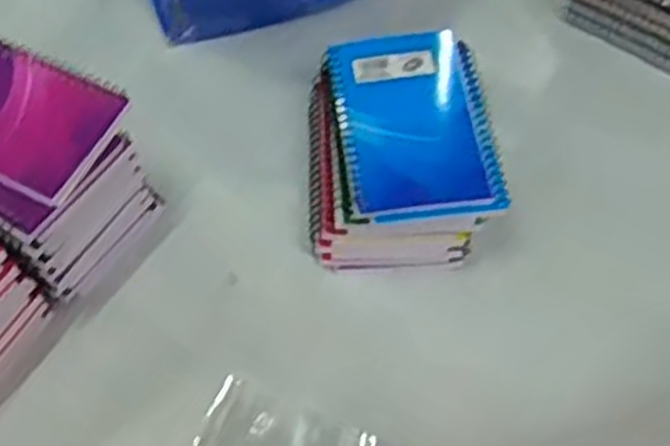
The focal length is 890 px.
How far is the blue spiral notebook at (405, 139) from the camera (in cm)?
54.4
